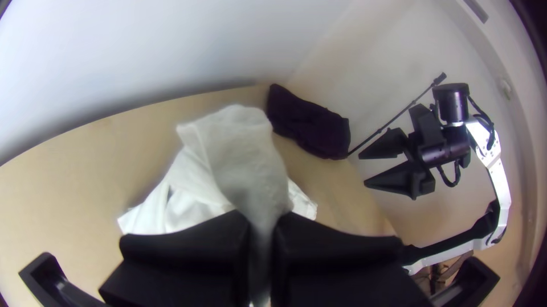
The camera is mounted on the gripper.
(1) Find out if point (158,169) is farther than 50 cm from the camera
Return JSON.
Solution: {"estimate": false}
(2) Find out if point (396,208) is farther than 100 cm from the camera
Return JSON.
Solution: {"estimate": true}
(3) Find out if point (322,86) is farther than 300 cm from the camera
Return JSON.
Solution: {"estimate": false}
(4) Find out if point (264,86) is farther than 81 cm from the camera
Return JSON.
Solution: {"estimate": false}
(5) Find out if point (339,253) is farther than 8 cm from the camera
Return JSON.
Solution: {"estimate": false}
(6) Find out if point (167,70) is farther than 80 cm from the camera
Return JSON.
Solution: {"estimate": false}
